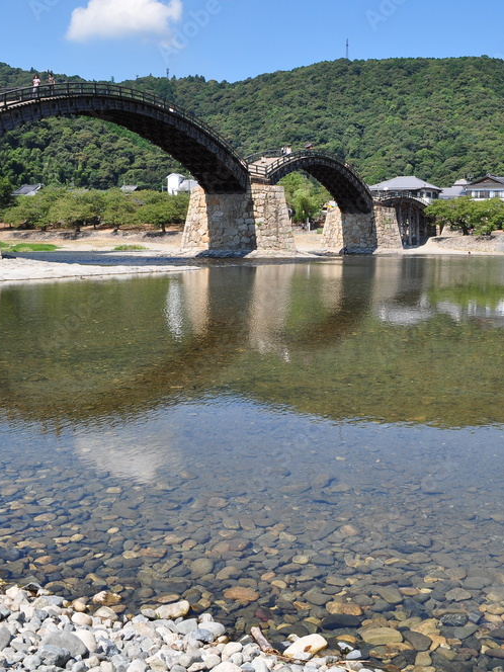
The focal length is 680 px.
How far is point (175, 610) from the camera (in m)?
4.19
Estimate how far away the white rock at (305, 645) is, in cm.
389.3
